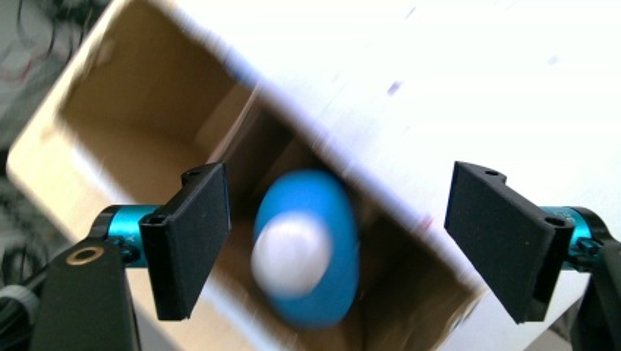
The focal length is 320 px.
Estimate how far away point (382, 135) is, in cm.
31.4
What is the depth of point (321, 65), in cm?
32.3
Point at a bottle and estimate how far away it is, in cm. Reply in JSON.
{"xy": [308, 252], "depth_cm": 13.5}
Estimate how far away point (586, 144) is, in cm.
28.4
